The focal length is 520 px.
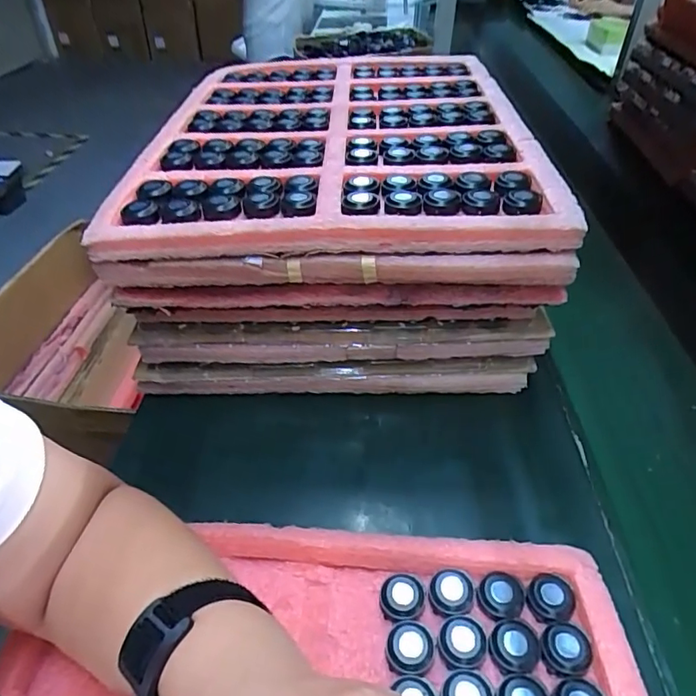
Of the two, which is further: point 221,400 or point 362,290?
point 221,400

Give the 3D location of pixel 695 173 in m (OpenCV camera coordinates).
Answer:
(0.582, -0.292, 0.870)

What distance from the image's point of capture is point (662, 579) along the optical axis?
38.9 centimetres

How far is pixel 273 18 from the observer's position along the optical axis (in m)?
2.117

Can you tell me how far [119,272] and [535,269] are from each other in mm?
322

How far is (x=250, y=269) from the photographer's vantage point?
15.76 inches

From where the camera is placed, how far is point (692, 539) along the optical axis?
41.3cm

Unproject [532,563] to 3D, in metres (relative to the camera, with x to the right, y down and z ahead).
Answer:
(0.123, 0.144, 0.347)

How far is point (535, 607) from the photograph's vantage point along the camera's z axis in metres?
0.335

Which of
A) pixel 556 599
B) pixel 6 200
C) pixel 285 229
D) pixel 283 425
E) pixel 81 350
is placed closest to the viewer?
pixel 556 599

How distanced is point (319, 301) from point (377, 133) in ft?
0.716

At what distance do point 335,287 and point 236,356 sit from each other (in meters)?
0.124

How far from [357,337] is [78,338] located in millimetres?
712

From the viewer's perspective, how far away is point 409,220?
38.5 centimetres

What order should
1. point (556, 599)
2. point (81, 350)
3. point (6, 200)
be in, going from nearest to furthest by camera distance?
point (556, 599) → point (81, 350) → point (6, 200)

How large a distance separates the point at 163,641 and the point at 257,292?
0.893 ft

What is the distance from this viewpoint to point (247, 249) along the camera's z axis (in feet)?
1.290

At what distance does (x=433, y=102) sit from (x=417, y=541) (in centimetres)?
50.5

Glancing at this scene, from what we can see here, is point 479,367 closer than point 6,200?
Yes

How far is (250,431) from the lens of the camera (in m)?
0.514

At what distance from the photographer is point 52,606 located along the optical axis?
288 mm

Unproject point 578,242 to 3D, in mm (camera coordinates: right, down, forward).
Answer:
(170, -78, 382)

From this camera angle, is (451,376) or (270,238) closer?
(270,238)
